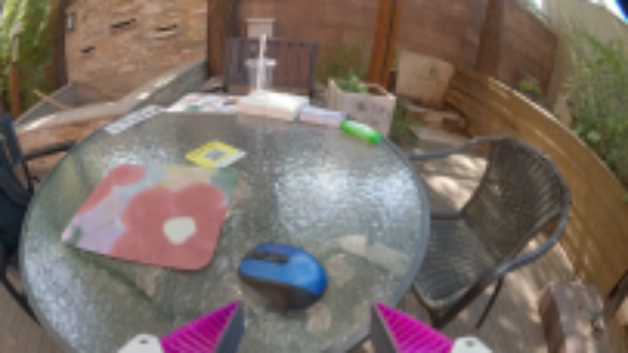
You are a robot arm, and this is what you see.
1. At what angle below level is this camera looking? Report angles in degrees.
33°
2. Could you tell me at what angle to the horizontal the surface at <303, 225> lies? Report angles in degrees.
0°
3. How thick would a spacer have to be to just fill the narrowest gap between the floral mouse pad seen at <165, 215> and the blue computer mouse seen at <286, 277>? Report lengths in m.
0.047 m
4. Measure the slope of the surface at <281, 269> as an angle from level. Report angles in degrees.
11°
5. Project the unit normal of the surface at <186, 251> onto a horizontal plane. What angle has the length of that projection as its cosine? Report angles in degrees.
89°
